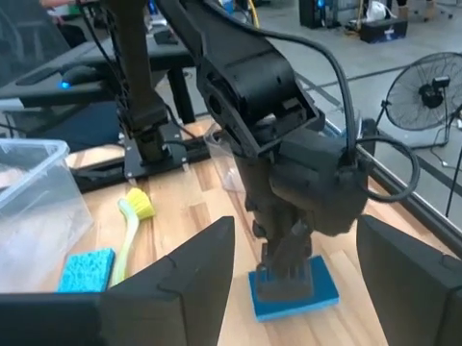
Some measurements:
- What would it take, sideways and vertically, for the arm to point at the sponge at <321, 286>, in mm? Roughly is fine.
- 55 millimeters right, then 207 millimeters down
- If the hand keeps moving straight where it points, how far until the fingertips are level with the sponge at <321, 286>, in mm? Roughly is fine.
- about 213 millimeters
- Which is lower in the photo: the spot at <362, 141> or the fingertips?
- the fingertips
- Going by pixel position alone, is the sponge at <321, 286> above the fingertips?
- no
